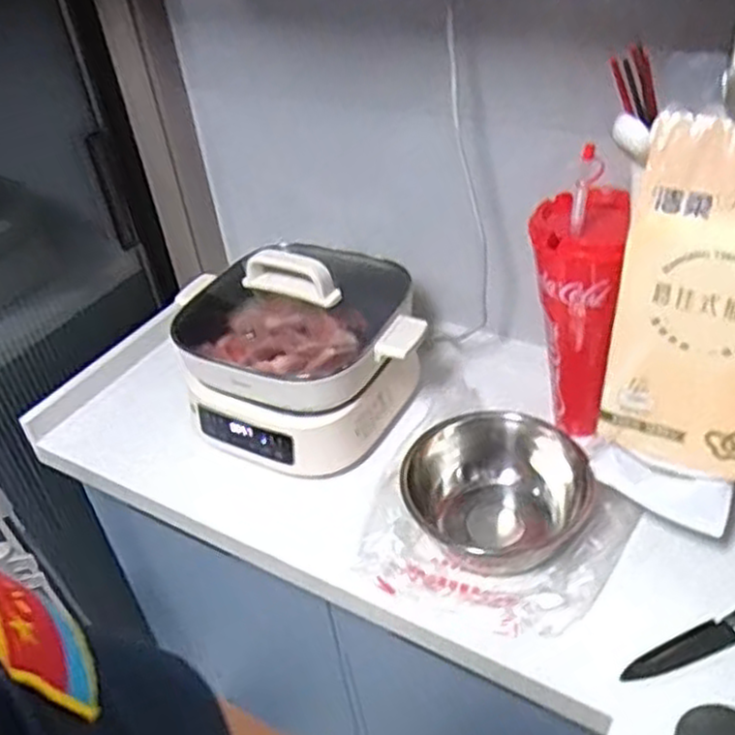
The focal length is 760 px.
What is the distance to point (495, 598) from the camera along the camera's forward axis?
810mm

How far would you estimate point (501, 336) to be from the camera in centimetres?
112.0

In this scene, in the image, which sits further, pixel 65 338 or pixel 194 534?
pixel 65 338

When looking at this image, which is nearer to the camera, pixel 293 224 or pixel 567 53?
pixel 567 53

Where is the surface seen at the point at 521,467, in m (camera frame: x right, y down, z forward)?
(0.185, 0.119, 0.912)

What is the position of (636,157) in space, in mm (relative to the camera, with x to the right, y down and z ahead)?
(247, -193, 693)

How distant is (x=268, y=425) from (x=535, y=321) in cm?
40.9

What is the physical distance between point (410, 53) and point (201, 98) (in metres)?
0.380

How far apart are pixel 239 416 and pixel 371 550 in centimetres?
24.4

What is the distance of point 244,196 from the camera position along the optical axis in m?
1.340

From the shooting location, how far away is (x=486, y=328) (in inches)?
44.04

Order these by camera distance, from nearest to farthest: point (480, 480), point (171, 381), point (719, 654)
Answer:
point (719, 654)
point (480, 480)
point (171, 381)

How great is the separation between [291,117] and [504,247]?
42.7 centimetres

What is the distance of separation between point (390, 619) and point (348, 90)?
0.749m

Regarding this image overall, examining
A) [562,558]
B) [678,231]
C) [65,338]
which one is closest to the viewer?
[678,231]

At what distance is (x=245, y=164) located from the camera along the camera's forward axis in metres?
1.300

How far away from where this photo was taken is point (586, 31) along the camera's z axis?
82.3 cm

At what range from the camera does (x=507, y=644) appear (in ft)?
2.565

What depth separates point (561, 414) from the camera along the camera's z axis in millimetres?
997

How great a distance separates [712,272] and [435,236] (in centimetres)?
64.1

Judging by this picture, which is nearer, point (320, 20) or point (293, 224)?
point (320, 20)

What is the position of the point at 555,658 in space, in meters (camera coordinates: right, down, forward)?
(0.187, 0.291, 0.759)

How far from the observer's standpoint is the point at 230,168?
4.292 ft
